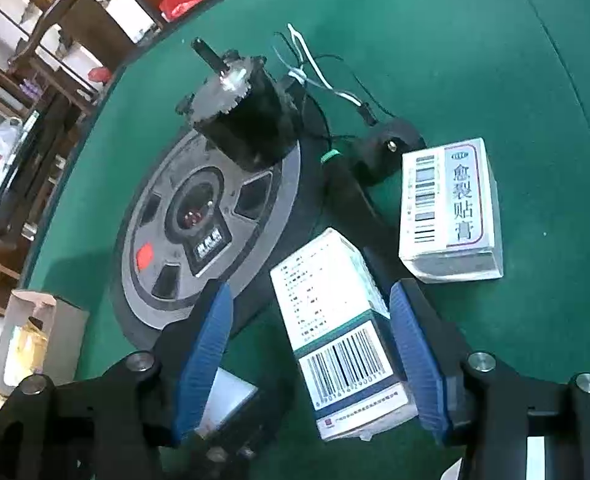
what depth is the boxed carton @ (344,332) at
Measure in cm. 13
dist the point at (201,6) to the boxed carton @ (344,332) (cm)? 62
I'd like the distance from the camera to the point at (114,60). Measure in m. 0.90
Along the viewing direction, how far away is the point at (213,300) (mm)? 109
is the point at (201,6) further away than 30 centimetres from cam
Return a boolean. true
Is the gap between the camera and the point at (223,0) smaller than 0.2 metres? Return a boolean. false
